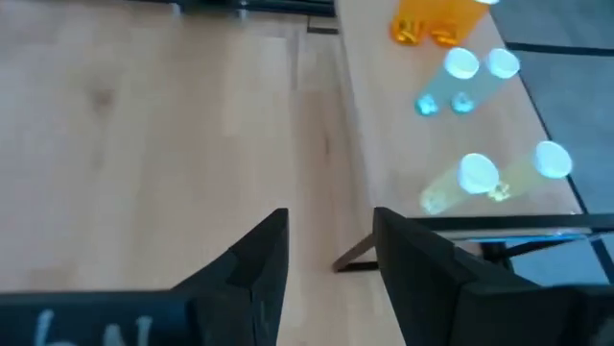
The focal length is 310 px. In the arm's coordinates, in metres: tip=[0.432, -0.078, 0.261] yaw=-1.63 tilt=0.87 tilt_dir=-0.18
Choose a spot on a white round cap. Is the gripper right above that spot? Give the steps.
White round cap: at (461, 62)
Going straight down, the gripper lands at: (282, 304)
Offset right in the image ≈ 0.126 m
Offset up in the image ≈ 0.164 m
Image right, in the arm's axes = (cos(yaw), sin(yaw)) = (cos(-1.63), sin(-1.63)) = (-0.059, -0.998)
Image up, in the arm's axes = (-sin(yaw), cos(yaw)) = (0.998, -0.059)
Move = offset right × image right + offset up × image up = 0.126 × (-0.059, -0.998) + 0.164 × (0.998, -0.059) = (0.156, -0.135) m
Goal = tip + move = (0.432, -0.078) + (0.156, -0.135) = (0.588, -0.213) m
Distance to move = √(0.156² + (-0.135)²) = 0.206 m
Lined up (within 0.02 m)? 0.206 ≥ 0.02, so no
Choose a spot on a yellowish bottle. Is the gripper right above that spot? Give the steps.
Yellowish bottle: at (470, 179)
Going straight down, the gripper lands at: (282, 304)
Offset right in the image ≈ 0.108 m
Offset up in the image ≈ 0.058 m
Image right, in the arm's axes = (cos(yaw), sin(yaw)) = (cos(-1.63), sin(-1.63)) = (-0.059, -0.998)
Image up, in the arm's axes = (-sin(yaw), cos(yaw)) = (0.998, -0.059)
Move = offset right × image right + offset up × image up = 0.108 × (-0.059, -0.998) + 0.058 × (0.998, -0.059) = (0.052, -0.111) m
Goal = tip + move = (0.432, -0.078) + (0.052, -0.111) = (0.484, -0.189) m
Distance to move = √(0.052² + (-0.111)²) = 0.123 m
Lined up (within 0.02 m)? 0.123 ≥ 0.02, so no
